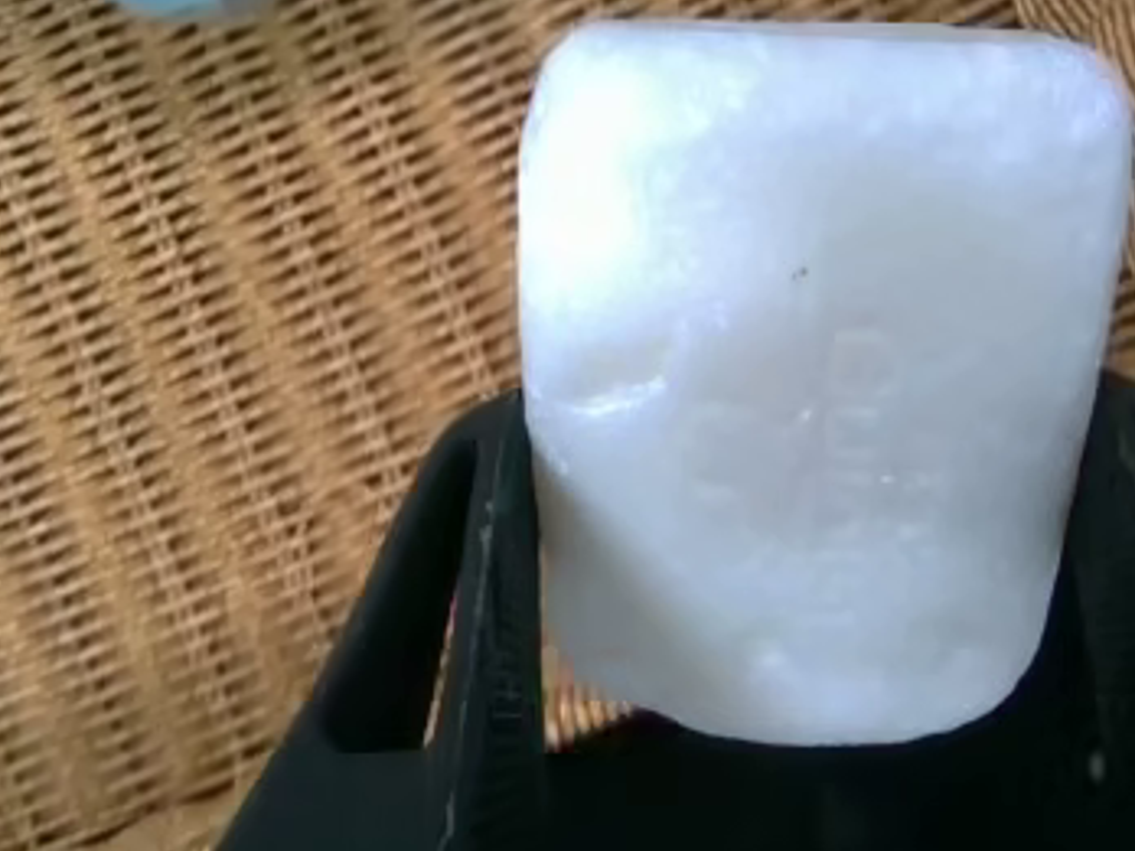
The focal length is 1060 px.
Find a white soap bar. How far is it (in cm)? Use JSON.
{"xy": [830, 194], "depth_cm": 9.9}
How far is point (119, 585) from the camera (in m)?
0.25
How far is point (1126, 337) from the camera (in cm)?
24.4
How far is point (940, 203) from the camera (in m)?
0.10
